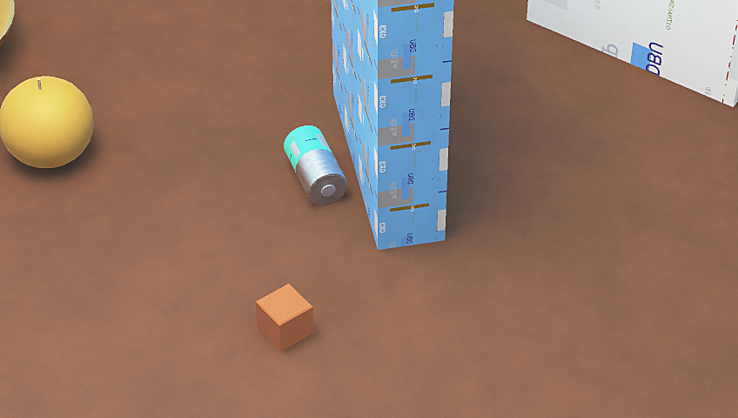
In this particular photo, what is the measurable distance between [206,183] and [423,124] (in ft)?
0.722

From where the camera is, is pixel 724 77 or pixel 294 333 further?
pixel 724 77

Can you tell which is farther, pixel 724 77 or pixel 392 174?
pixel 724 77

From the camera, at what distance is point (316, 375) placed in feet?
3.960

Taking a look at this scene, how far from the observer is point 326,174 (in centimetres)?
131.1

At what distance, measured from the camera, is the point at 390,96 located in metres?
1.193

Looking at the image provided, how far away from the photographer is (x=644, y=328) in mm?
1238

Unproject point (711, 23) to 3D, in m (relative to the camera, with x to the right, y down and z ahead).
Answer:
(0.279, -0.151, 1.378)

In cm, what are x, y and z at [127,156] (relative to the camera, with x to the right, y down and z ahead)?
(-19.6, -4.3, 137.6)

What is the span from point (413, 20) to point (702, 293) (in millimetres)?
312

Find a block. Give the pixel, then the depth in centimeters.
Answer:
(285,317), 120.8 centimeters

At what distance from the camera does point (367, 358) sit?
1.219 m

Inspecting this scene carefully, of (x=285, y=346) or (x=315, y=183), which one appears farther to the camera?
(x=315, y=183)

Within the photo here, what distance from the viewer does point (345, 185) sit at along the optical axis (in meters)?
1.327

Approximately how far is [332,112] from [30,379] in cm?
35.9

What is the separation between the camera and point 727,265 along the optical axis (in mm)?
1284

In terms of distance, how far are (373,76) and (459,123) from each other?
0.222 meters

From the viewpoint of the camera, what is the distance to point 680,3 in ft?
4.549
